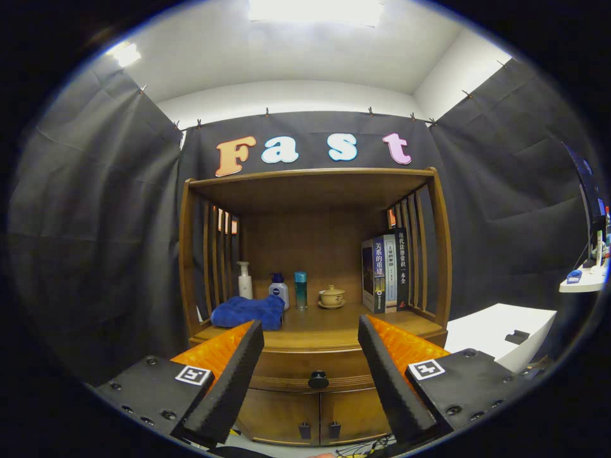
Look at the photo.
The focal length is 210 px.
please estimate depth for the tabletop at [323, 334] about 16.9 in
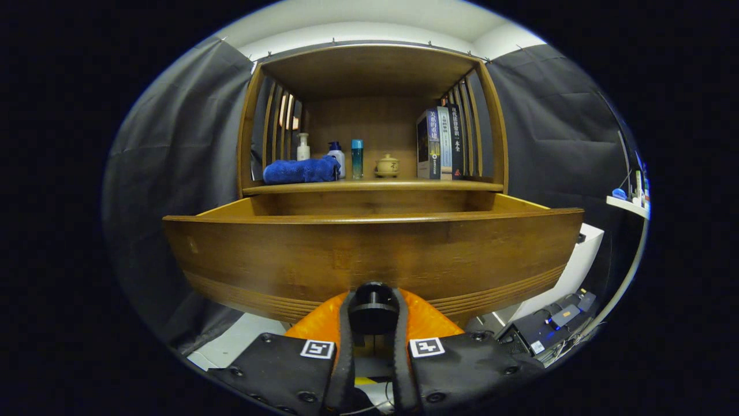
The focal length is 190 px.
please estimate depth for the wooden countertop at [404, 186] about 13.5 in
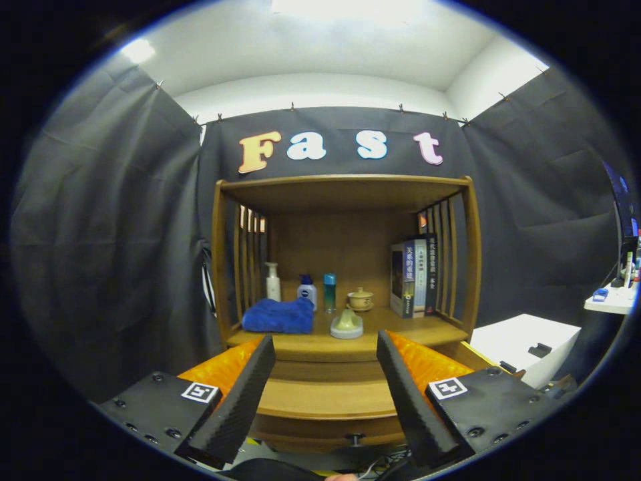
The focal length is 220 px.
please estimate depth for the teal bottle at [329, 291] about 27.7 in
